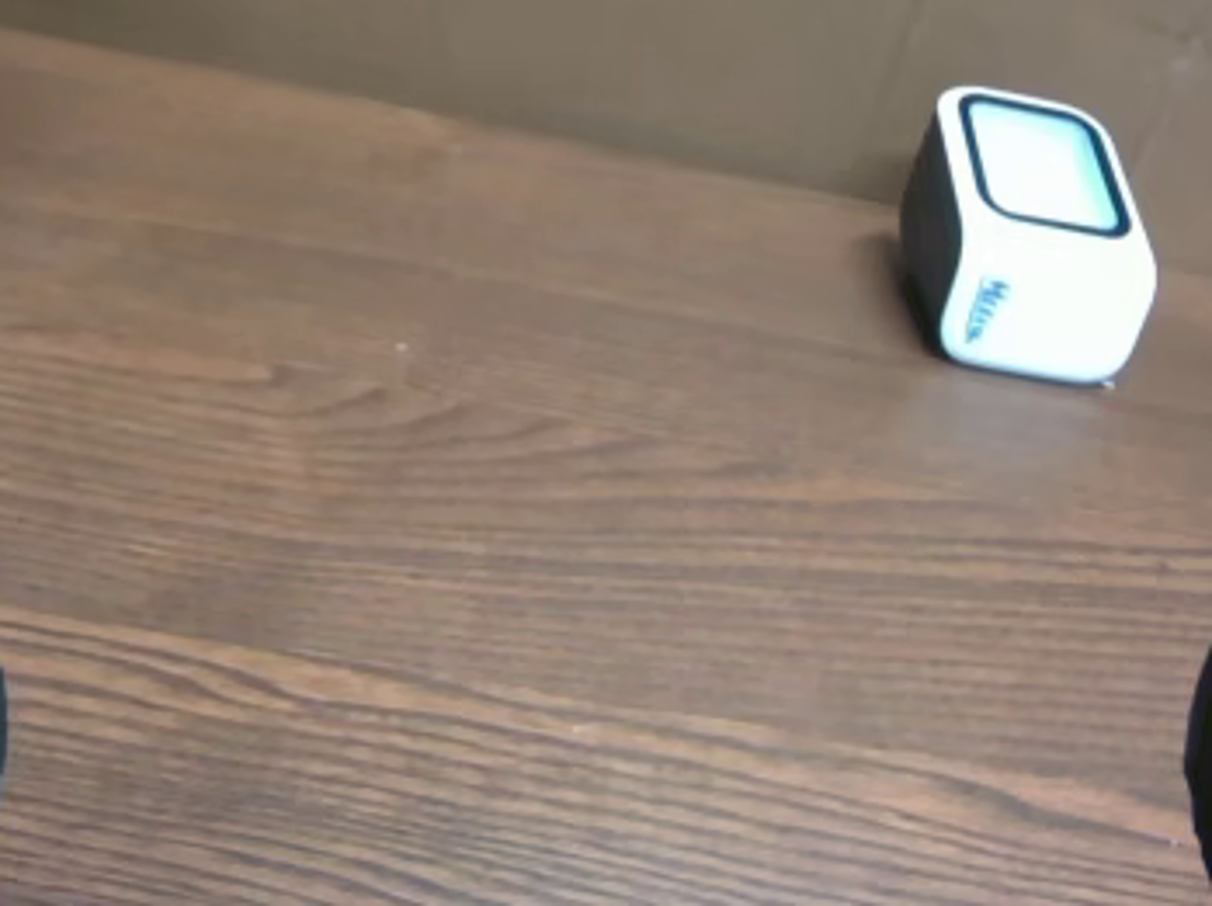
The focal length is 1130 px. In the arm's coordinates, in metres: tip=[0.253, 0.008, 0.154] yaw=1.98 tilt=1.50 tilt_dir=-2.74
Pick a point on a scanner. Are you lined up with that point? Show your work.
Scanner: at (1036, 237)
Going straight down, the gripper lands: below the image
Error right in the image ≈ 0.218 m
Error up in the image ≈ 0.358 m
Image right, in the arm's axes = (cos(yaw), sin(yaw)) = (cos(1.98), sin(1.98)) = (-0.398, 0.917)
Image up, in the arm's axes = (-sin(yaw), cos(yaw)) = (-0.917, -0.398)
Move = error right × image right + error up × image up = 0.218 × (-0.398, 0.917) + 0.358 × (-0.917, -0.398) = (-0.415, 0.057) m
Goal = tip + move = (0.253, 0.008) + (-0.415, 0.057) = (-0.162, 0.065) m
Length of the move = √((-0.415)² + 0.057²) = 0.419 m
Lined up (within 0.02 m)? 0.419 ≥ 0.02, so no
